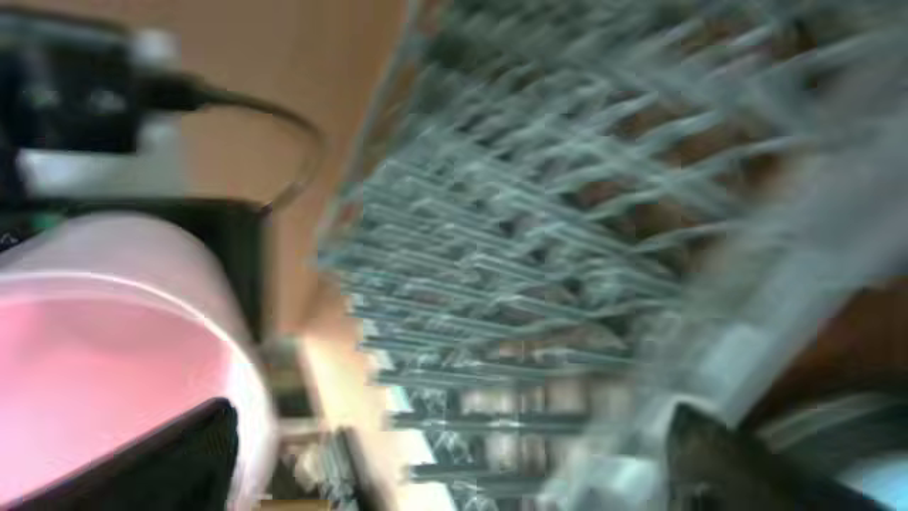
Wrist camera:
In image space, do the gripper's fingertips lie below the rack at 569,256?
Yes.
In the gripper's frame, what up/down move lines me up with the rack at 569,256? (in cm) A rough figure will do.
Shift 8 centimeters down.
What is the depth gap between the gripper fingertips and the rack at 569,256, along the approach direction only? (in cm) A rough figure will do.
26 centimeters more.
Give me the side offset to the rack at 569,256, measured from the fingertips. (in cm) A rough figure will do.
I'd say 9 centimeters right.
